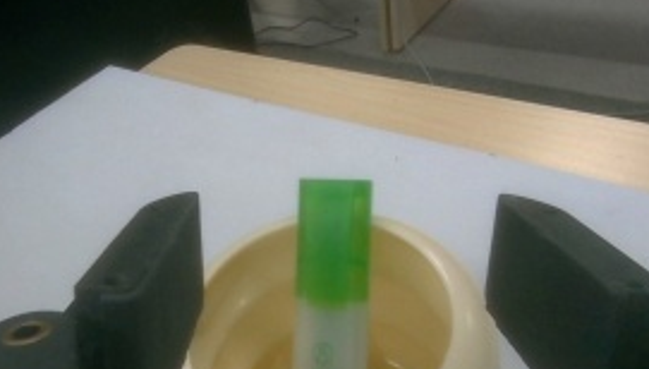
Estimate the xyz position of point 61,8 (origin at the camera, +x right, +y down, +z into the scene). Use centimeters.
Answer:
(-44.4, -29.7, 85.6)

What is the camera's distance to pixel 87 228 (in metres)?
0.346

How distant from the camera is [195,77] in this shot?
1.734ft

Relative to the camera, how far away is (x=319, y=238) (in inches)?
6.45

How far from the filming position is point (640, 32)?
1.767m

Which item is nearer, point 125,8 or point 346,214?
point 346,214

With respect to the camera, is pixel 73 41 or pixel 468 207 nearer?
pixel 468 207

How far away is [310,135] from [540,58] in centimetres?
155.3

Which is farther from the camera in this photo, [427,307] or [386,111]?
[386,111]

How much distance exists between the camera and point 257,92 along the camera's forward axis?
489mm

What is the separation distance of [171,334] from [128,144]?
0.365 m

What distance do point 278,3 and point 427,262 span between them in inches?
93.44

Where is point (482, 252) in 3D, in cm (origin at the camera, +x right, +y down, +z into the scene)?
(8.6, 3.7, 28.8)

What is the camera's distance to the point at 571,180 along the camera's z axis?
12.64 inches

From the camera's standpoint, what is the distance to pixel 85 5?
0.897 metres

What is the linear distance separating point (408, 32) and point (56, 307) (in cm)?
178.7

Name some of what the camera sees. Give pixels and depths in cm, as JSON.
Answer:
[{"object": "green highlighter", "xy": [334, 267], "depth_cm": 16.4}]

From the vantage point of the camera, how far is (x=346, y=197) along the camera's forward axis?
16.4cm
